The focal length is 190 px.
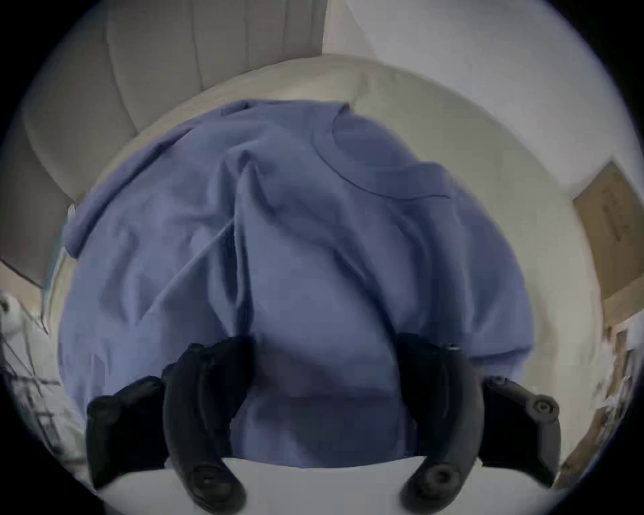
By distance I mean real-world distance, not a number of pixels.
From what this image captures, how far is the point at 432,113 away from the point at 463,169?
0.14 metres

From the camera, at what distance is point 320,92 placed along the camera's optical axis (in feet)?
0.61

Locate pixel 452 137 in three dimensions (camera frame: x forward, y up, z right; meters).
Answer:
(0.178, 0.159, 0.170)

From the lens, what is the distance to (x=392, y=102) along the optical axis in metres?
0.20

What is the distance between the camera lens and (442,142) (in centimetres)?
16.6

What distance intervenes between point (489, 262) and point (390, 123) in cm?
16.9

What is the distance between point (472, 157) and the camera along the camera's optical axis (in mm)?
166

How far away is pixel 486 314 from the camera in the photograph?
0.09m

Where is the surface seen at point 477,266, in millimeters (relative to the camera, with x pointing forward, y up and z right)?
(107, -6, 110)

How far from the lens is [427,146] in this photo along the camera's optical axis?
0.511ft

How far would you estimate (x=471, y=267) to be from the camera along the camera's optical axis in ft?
0.35

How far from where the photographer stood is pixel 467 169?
0.15 m

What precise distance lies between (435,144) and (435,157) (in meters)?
0.03

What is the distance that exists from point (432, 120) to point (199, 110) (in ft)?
1.04

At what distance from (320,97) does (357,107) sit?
0.160 ft

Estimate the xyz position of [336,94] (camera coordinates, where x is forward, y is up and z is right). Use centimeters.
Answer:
(18.8, 21.4, 1.9)

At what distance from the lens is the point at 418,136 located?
0.16m

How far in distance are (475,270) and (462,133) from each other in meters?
0.23
